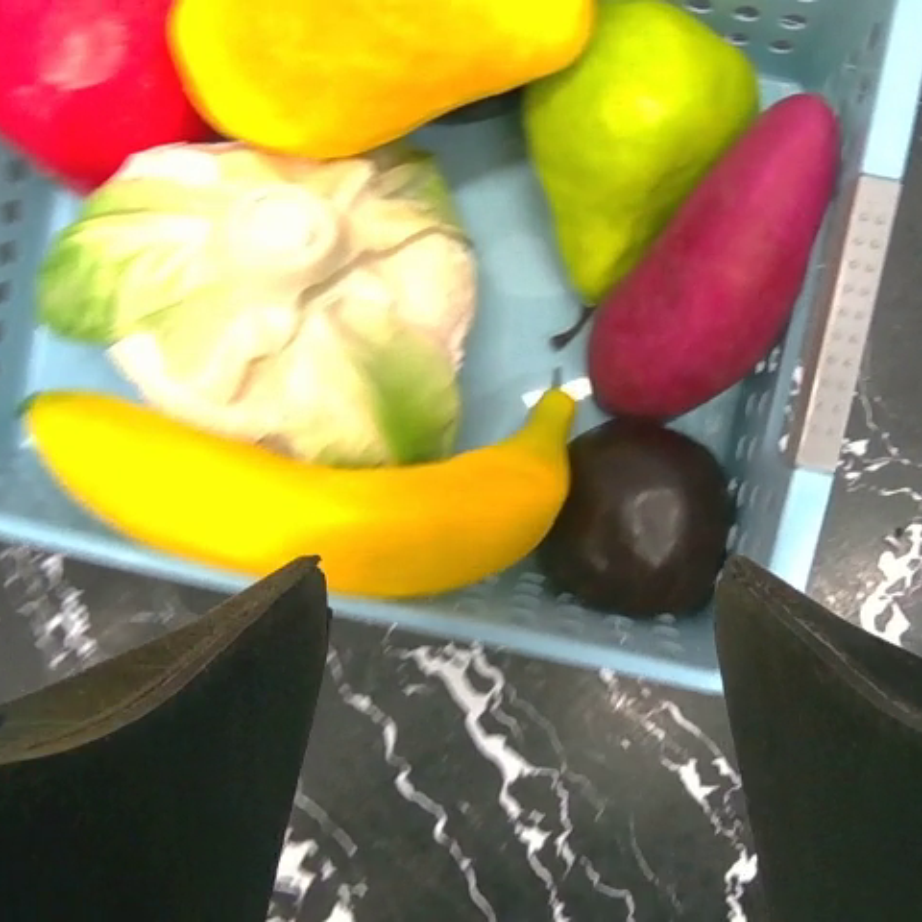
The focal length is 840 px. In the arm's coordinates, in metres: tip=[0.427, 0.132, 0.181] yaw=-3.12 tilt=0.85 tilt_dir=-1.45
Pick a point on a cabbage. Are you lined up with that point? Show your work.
Cabbage: pixel (266, 273)
Spot straight below the gripper: (552, 524)
Gap right in the image ≈ -0.076 m
Gap up in the image ≈ 0.070 m
Image right, in the arm's axes = (cos(yaw), sin(yaw)) = (cos(-3.12), sin(-3.12)) = (-1.000, -0.022)
Image up, in the arm's axes = (-sin(yaw), cos(yaw)) = (0.022, -1.000)
Move = gap right × image right + gap up × image up = -0.076 × (-1.000, -0.022) + 0.070 × (0.022, -1.000) = (0.078, -0.068) m
New position = tip + move = (0.427, 0.132) + (0.078, -0.068) = (0.505, 0.064) m
Distance to move = √(0.078² + (-0.068)²) = 0.103 m
Lined up (within 0.02 m)? 0.103 ≥ 0.02, so no
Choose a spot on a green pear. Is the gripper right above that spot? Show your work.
Green pear: pixel (638, 116)
Spot straight below the gripper: (552, 524)
Gap right in the image ≈ 0.025 m
Gap up in the image ≈ 0.115 m
Image right, in the arm's axes = (cos(yaw), sin(yaw)) = (cos(-3.12), sin(-3.12)) = (-1.000, -0.022)
Image up, in the arm's axes = (-sin(yaw), cos(yaw)) = (0.022, -1.000)
Move = gap right × image right + gap up × image up = 0.025 × (-1.000, -0.022) + 0.115 × (0.022, -1.000) = (-0.022, -0.116) m
New position = tip + move = (0.427, 0.132) + (-0.022, -0.116) = (0.405, 0.016) m
Distance to move = √((-0.022)² + (-0.116)²) = 0.118 m
Lined up (within 0.02 m)? 0.118 ≥ 0.02, so no
